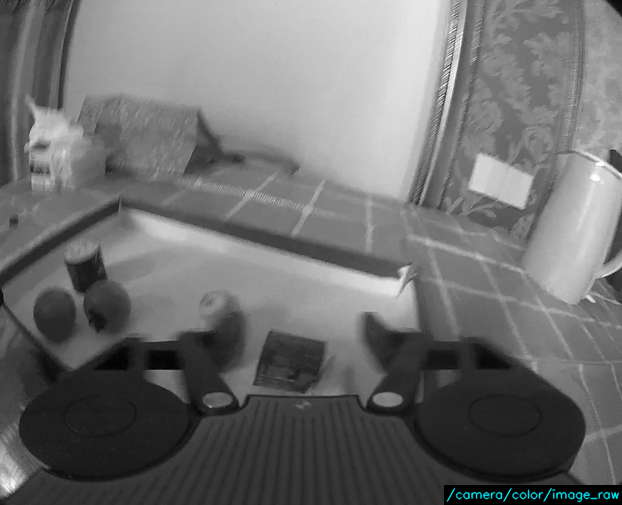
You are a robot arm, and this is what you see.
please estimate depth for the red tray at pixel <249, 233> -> Around 10.7 inches
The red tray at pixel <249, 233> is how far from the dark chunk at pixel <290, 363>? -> Around 5.9 inches
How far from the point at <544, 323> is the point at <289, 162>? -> Around 20.6 inches
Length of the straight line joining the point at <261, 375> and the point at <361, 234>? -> Around 10.5 inches
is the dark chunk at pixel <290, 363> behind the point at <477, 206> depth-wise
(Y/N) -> N
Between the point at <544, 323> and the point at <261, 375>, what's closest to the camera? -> The point at <261, 375>
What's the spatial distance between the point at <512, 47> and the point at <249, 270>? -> Around 28.8 inches
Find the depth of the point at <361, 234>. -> Around 14.9 inches
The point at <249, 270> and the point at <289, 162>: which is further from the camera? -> The point at <289, 162>
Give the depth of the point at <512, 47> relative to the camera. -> Around 16.1 inches
